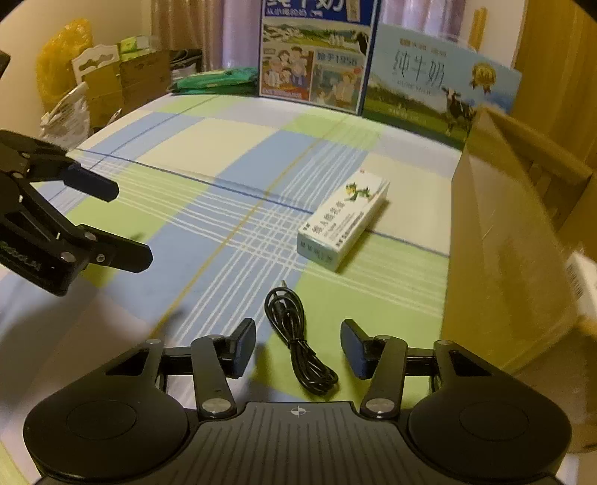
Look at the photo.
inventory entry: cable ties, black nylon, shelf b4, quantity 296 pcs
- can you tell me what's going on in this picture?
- a black gripper faces a bundled black cable and a small white box on a checked tablecloth, with cardboard boxes around and another black gripper arm at the left.
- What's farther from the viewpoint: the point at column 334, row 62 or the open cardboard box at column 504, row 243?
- the point at column 334, row 62
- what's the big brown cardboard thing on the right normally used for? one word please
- storage
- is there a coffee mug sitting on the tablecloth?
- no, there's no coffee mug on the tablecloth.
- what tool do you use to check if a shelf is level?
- a spirit level
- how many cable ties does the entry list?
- 296 pcs
